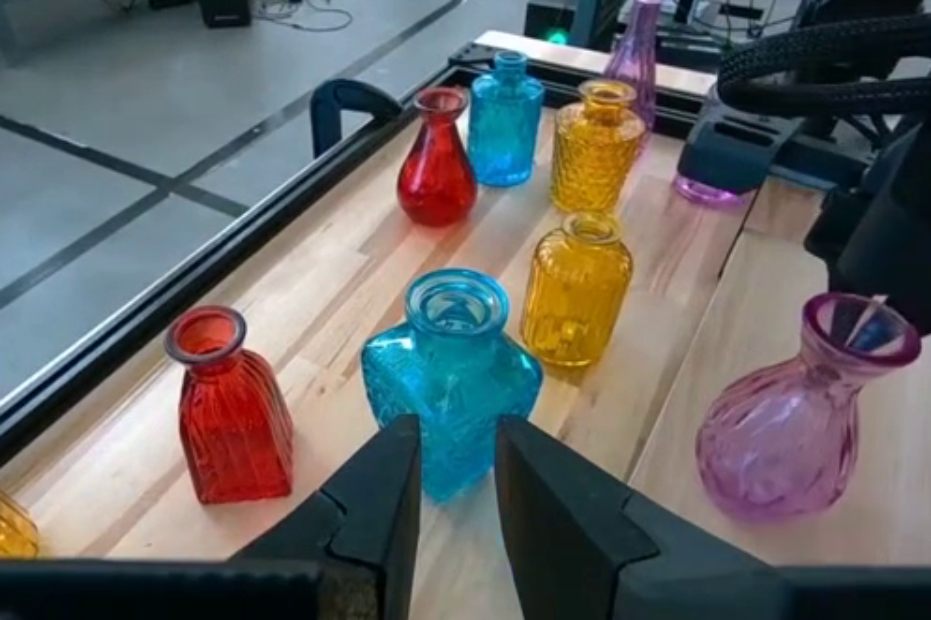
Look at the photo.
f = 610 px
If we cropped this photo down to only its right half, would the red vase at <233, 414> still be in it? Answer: no
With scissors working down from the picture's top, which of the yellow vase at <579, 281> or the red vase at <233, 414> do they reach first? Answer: the yellow vase
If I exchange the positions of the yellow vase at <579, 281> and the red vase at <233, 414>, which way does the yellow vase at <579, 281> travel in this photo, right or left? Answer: left
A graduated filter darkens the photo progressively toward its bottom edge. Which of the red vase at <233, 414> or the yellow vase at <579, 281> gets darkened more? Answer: the red vase
